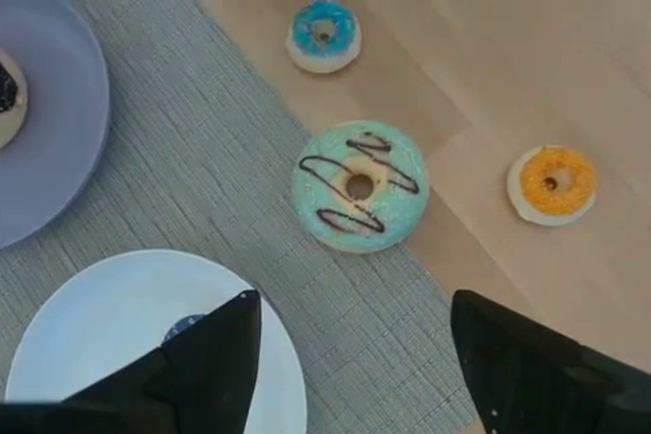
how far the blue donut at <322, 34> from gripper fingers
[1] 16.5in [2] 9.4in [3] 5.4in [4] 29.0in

[2]

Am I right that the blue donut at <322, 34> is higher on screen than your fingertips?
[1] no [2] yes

[2]

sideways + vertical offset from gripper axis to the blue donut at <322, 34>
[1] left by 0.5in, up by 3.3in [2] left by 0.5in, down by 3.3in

[1]

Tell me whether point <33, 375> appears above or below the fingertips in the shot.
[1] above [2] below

[2]

